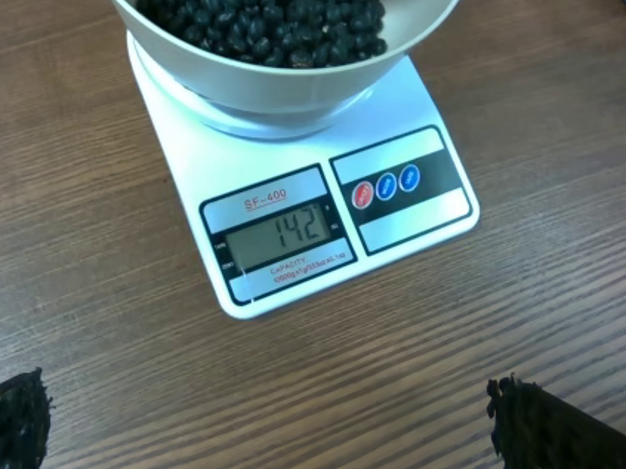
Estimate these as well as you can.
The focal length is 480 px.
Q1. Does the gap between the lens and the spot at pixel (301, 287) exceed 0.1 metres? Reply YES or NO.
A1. YES

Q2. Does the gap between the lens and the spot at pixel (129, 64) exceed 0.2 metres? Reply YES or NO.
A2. YES

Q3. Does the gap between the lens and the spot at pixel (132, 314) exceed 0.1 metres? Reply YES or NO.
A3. YES

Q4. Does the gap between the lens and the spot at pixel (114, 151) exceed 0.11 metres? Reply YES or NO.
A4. YES

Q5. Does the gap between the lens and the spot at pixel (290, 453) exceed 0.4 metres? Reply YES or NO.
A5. NO

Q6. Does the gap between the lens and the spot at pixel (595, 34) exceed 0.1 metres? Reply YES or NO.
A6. YES

